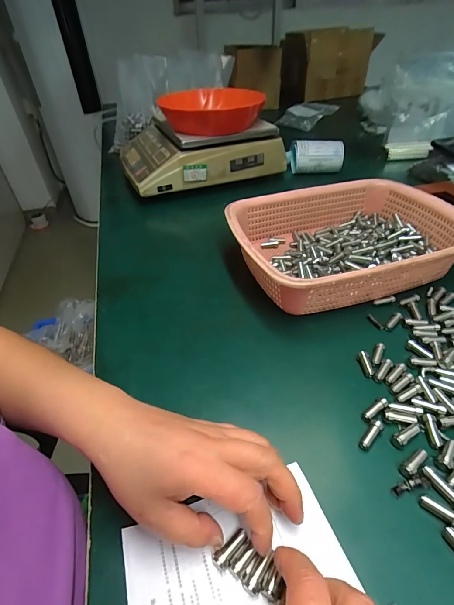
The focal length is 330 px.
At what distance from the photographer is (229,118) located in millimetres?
610

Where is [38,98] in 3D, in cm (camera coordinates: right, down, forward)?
(-107.8, -116.7, 186.5)

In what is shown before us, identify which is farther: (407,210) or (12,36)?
(12,36)

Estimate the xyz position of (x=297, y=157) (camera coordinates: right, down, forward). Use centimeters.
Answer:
(15.5, -31.9, 71.7)

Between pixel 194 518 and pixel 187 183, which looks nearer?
pixel 194 518

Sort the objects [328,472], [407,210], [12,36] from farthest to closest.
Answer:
[12,36]
[407,210]
[328,472]

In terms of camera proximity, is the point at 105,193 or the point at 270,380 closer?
the point at 270,380

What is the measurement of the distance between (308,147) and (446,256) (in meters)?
0.46

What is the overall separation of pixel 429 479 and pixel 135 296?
14.45 inches

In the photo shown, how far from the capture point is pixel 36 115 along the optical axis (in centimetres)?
204.8

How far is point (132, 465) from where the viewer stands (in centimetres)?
20.2

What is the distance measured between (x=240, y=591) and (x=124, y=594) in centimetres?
7.3

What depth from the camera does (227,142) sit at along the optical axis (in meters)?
0.64

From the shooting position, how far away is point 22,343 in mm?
299

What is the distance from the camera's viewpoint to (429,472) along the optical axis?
0.816 ft

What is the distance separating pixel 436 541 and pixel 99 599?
22.7 centimetres

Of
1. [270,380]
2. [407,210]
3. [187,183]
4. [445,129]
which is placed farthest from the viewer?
[445,129]

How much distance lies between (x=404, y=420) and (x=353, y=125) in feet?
4.03

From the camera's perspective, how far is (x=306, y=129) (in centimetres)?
104.9

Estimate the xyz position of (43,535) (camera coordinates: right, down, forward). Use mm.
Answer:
(-112, 142, 199)

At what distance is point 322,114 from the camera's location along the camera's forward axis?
41.90 inches

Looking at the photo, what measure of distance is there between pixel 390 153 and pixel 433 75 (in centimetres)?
16.4

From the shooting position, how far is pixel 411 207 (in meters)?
0.51
